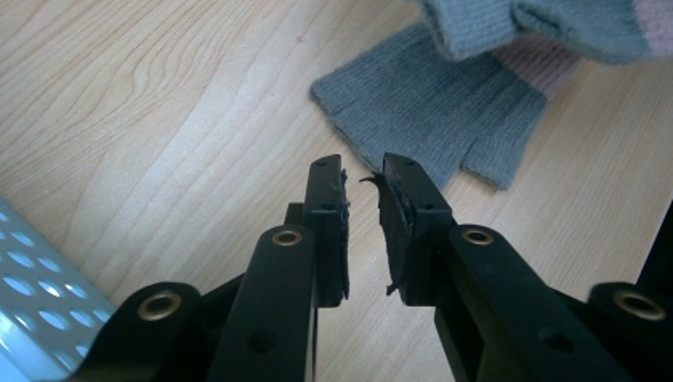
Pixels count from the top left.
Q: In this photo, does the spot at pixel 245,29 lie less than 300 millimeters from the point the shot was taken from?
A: yes
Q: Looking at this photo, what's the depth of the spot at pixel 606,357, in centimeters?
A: Somewhere near 4.7 centimeters.
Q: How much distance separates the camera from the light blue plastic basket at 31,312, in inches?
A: I'd say 3.8 inches.
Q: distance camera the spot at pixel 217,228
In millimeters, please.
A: Around 168 millimeters.
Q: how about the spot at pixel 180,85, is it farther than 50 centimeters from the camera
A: no
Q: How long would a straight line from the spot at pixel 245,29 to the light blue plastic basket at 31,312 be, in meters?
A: Just about 0.169 meters.
